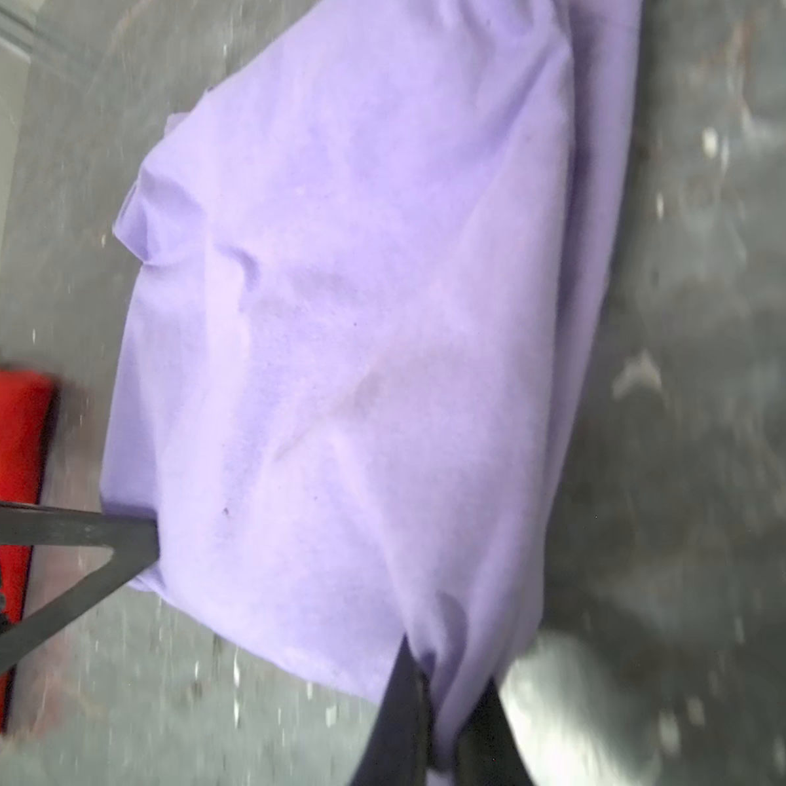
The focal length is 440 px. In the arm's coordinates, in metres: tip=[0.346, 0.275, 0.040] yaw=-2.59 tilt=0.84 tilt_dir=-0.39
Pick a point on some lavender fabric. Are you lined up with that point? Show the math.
Lavender fabric: at (365, 224)
Where the gripper would land if lowered straight down: (497, 612)
Offset right in the picture ≈ -0.028 m
Offset up in the picture ≈ 0.102 m
Picture right, in the arm's axes = (cos(yaw), sin(yaw)) = (cos(-2.59), sin(-2.59)) = (-0.852, -0.524)
Picture up, in the arm's axes = (-sin(yaw), cos(yaw)) = (0.524, -0.852)
Move = offset right * picture right + offset up * picture up = -0.028 * (-0.852, -0.524) + 0.102 * (0.524, -0.852) = (0.077, -0.072) m
Goal = tip + move = (0.346, 0.275) + (0.077, -0.072) = (0.423, 0.203) m
Distance to move = sqrt(0.077^2 + (-0.072)^2) = 0.105 m
Lined up (within 0.02 m)? 0.105 >= 0.02, so no
